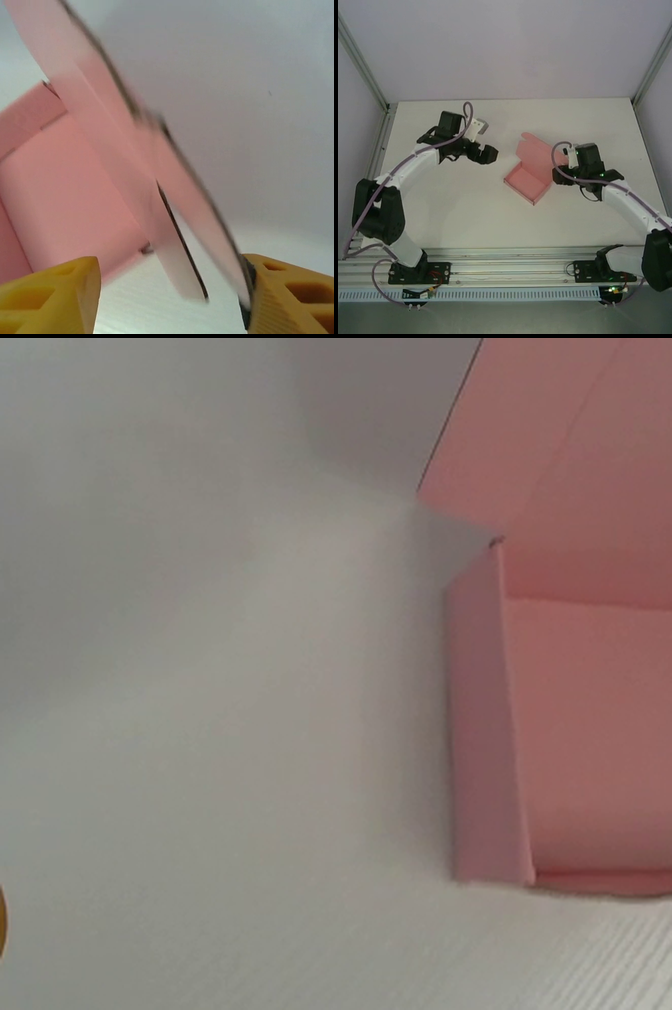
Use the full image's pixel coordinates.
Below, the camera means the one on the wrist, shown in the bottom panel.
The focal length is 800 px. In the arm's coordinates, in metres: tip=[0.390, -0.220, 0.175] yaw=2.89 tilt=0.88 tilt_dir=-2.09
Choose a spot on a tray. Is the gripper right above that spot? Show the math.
Tray: pixel (650, 736)
Going straight down, the gripper lands at: (248, 899)
Error right in the image ≈ 0.143 m
Error up in the image ≈ 0.056 m
Image right, in the arm's axes = (cos(yaw), sin(yaw)) = (cos(2.89), sin(2.89)) = (-0.969, 0.249)
Image up, in the arm's axes = (-sin(yaw), cos(yaw)) = (-0.249, -0.969)
Move = error right × image right + error up × image up = 0.143 × (-0.969, 0.249) + 0.056 × (-0.249, -0.969) = (-0.153, -0.019) m
Goal = tip + move = (0.390, -0.220) + (-0.153, -0.019) = (0.237, -0.239) m
Length of the move = √((-0.153)² + (-0.019)²) = 0.154 m
Lined up (within 0.02 m)? 0.154 ≥ 0.02, so no
